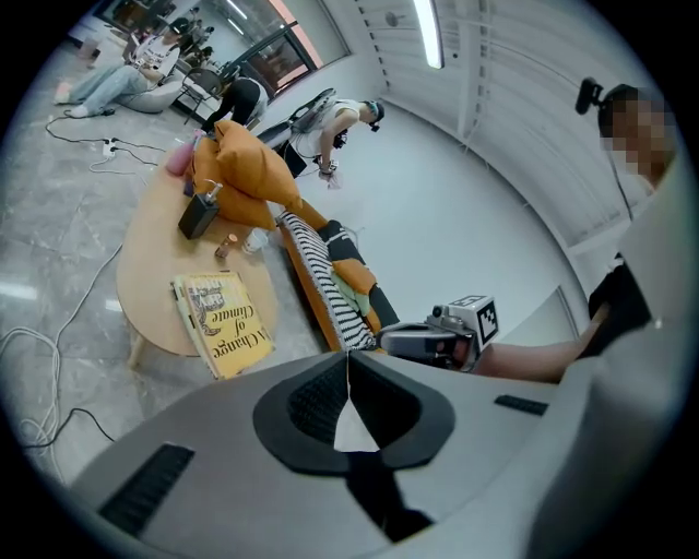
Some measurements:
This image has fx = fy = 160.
Based on this photo, what's the distance between point [332, 281] and the book at [221, 319]? A rough figure will do.

About 115 centimeters.

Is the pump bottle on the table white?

No, it's black.

Nearer to camera: point [332, 281], or point [283, 168]?

Point [283, 168].

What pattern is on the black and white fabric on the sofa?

Stripes

Give me the depth of the book at [221, 319]. A rough figure will do.

About 31 centimeters.

Would you say point [289, 199] is behind point [495, 277], depth-wise, from the camera's view?

Nope.

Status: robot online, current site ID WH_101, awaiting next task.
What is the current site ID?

The current site ID is WH_101.

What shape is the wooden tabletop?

The tabletop is a rounded oval.

